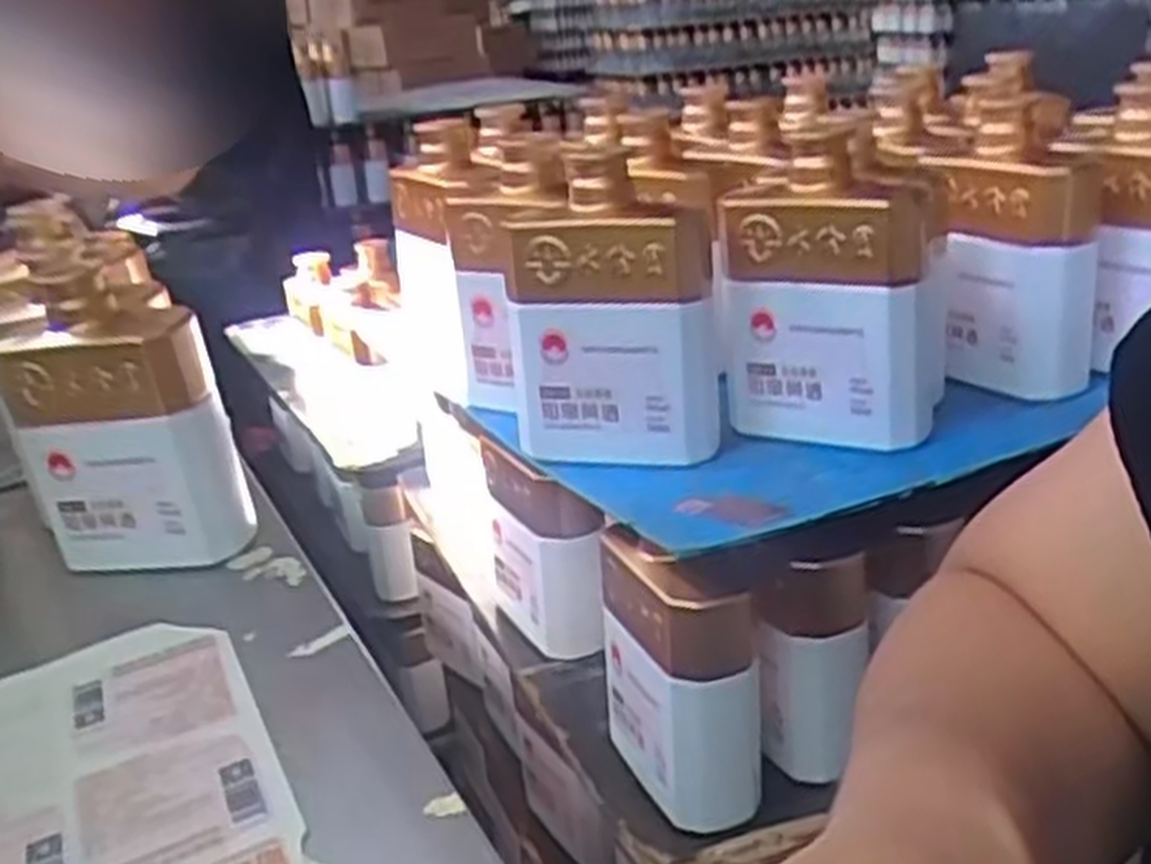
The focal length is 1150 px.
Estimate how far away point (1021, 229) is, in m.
0.628
